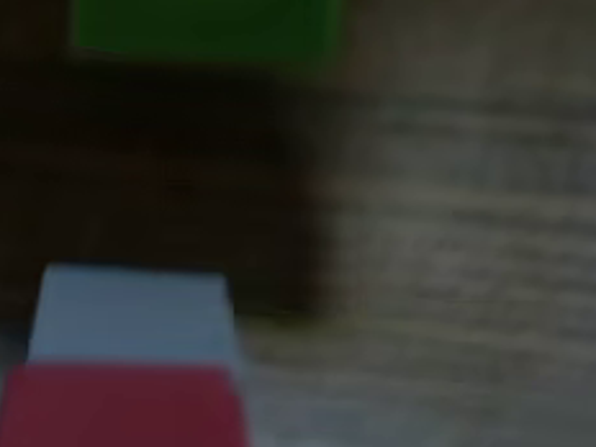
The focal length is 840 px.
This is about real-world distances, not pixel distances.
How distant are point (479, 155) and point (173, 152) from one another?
4.1 cm

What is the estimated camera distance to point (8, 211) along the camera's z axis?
0.110 meters

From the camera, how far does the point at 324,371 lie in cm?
13.0

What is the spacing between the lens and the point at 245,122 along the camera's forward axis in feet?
0.369

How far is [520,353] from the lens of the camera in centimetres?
13.5

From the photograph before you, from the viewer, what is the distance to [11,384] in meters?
0.085

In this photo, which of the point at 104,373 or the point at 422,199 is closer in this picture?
the point at 104,373

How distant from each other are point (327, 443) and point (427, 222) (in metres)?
0.038

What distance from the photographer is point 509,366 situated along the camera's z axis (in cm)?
13.6

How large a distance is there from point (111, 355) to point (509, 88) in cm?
6.3

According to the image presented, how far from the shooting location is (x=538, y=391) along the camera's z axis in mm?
138

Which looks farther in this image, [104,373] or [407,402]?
[407,402]

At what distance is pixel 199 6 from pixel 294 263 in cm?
5.0

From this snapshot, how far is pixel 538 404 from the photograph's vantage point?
0.139 m

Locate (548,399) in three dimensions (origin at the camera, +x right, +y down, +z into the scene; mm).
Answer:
(36, 27, 139)

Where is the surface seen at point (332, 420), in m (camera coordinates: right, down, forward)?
(0.005, 0.030, 0.134)

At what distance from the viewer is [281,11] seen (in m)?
0.083

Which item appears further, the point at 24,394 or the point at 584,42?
the point at 584,42

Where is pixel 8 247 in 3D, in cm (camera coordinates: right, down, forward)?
(-4.0, 0.4, 11.2)

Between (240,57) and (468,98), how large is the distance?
0.143ft

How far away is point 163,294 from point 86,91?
30mm
